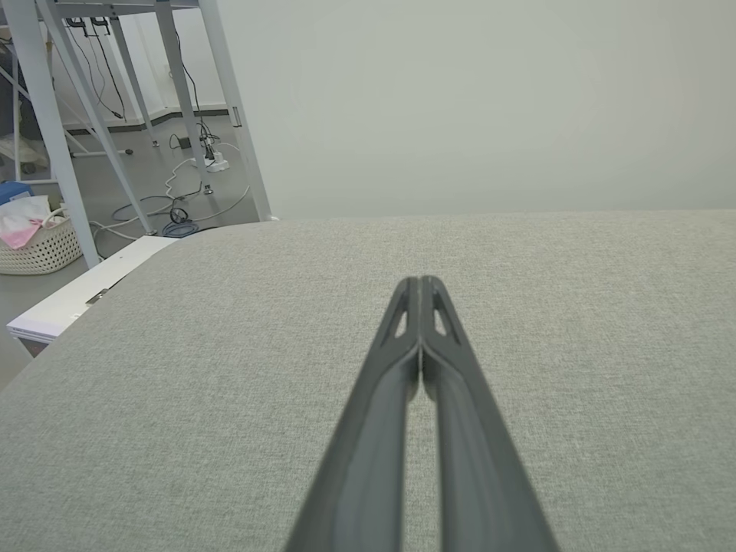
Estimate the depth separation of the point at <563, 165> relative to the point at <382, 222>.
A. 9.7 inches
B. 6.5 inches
B
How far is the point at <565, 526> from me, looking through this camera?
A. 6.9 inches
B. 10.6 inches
A
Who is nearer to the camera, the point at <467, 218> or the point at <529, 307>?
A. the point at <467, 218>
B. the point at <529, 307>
B
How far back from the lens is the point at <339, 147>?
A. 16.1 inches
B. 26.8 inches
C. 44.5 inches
B
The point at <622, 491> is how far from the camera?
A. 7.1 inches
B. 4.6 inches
A
